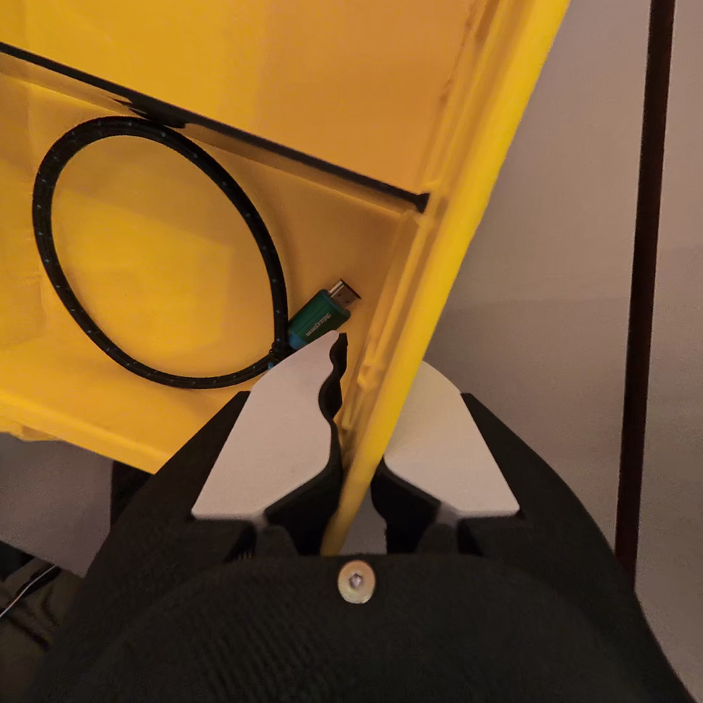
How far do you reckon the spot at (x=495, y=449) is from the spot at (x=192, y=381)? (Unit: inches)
6.6

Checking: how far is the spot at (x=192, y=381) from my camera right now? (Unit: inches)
7.4

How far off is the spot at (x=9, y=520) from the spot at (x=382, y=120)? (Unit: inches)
24.0

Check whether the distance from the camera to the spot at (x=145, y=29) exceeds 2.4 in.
Yep.

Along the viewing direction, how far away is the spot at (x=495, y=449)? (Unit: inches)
3.0

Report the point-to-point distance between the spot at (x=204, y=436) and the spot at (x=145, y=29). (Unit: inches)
6.6

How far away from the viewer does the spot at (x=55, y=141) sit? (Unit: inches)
6.4

